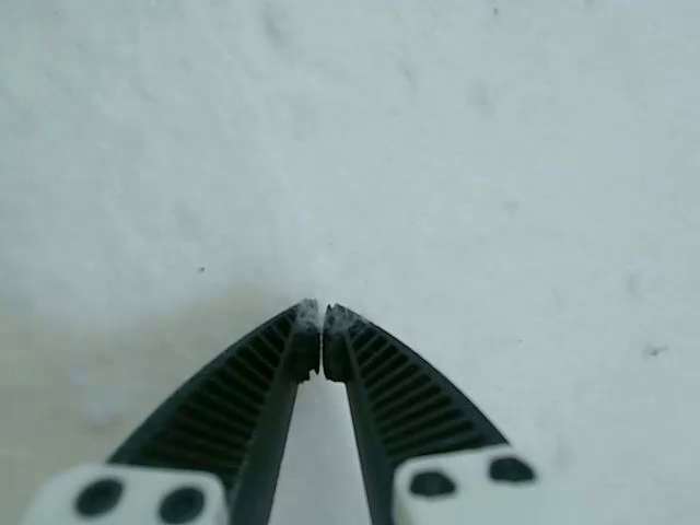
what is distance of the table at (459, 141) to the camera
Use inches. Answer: Approx. 6.7 in
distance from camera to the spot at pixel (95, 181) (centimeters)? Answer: Approx. 15.5 cm
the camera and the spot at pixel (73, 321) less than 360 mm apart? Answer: Yes
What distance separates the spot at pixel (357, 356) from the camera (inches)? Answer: Approx. 4.5 in
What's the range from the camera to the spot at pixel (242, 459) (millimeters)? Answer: Approx. 86 mm
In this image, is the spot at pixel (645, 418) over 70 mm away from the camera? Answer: Yes
